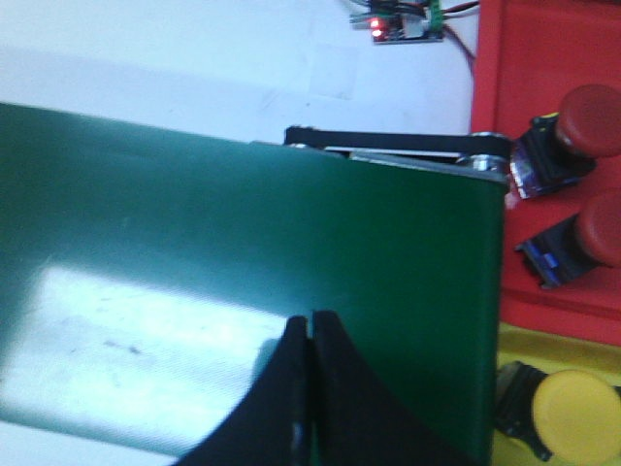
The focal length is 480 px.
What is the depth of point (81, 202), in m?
0.229
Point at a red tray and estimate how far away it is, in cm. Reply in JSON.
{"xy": [541, 49], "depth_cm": 32.6}
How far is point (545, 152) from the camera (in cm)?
26.5
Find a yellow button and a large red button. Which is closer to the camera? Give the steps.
Yellow button: pixel (576, 407), depth: about 19.7 cm
Large red button: pixel (589, 112), depth: about 23.1 cm
Depths: 19.7 < 23.1
Answer: yellow button
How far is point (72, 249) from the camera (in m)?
0.223
